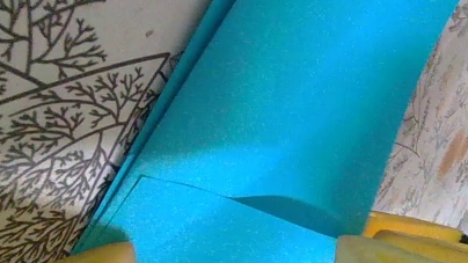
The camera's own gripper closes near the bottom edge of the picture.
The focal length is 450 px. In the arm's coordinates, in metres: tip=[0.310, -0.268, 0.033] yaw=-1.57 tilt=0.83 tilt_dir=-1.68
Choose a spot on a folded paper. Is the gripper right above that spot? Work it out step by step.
Folded paper: at (338, 49)
Going straight down, the gripper lands at: (186, 225)
Gap right in the image ≈ 0.045 m
Gap up in the image ≈ 0.030 m
Image right, in the arm's axes = (cos(yaw), sin(yaw)) = (cos(-1.57), sin(-1.57)) = (0.001, -1.000)
Image up, in the arm's axes = (-sin(yaw), cos(yaw)) = (1.000, 0.001)
Move = gap right * image right + gap up * image up = 0.045 * (0.001, -1.000) + 0.030 * (1.000, 0.001) = (0.030, -0.045) m
Goal = tip + move = (0.310, -0.268) + (0.030, -0.045) = (0.340, -0.313) m
Length of the move = sqrt(0.030^2 + (-0.045)^2) = 0.054 m
Lined up (within 0.02 m)? 0.054 >= 0.02, so no
